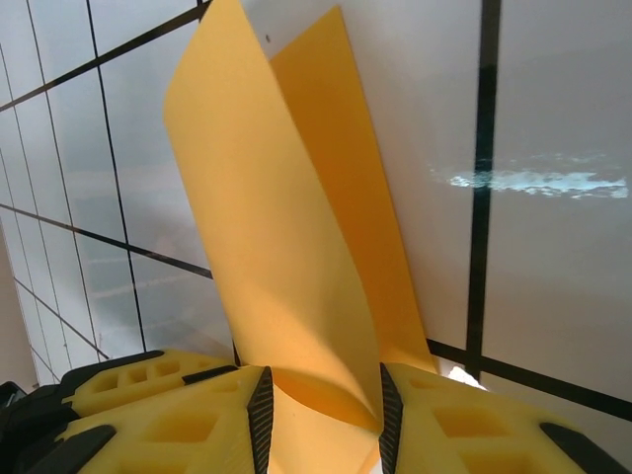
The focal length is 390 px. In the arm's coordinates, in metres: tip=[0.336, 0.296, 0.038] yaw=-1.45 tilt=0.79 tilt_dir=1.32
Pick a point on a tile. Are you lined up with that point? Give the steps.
Tile: pixel (75, 99)
Where the gripper would land if lowered straight down: (378, 351)
Offset right in the image: about -0.217 m
Offset up in the image: about 0.093 m
Image right, in the arm's axes = (cos(yaw), sin(yaw)) = (cos(-1.45), sin(-1.45)) = (0.121, -0.993)
Image up, in the arm's axes = (-sin(yaw), cos(yaw)) = (0.993, 0.121)
Move = offset right * image right + offset up * image up = -0.217 * (0.121, -0.993) + 0.093 * (0.993, 0.121) = (0.066, 0.227) m
Target = tip + move = (0.336, 0.296) + (0.066, 0.227) = (0.402, 0.523) m
Length of the move = sqrt(0.066^2 + 0.227^2) = 0.236 m
Lined up (within 0.02 m)? 0.236 >= 0.02, so no
